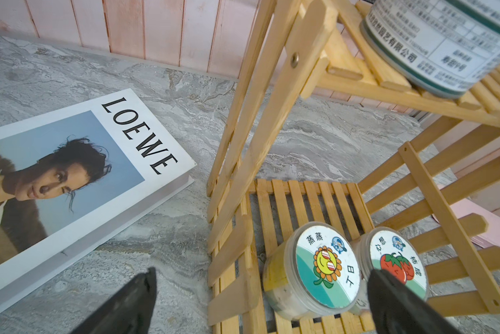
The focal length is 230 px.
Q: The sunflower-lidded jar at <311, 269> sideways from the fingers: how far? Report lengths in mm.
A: right 48
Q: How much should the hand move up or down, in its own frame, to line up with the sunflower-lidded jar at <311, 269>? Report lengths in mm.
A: down 108
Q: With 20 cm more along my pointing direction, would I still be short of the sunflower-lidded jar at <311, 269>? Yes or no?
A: No
